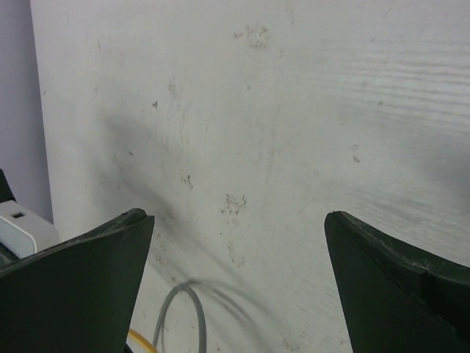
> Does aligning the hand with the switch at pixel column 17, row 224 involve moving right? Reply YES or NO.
NO
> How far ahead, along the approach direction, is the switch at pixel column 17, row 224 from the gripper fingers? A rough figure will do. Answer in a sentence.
The remaining forward travel before the fingers are even with the switch at pixel column 17, row 224 is 0.06 meters.
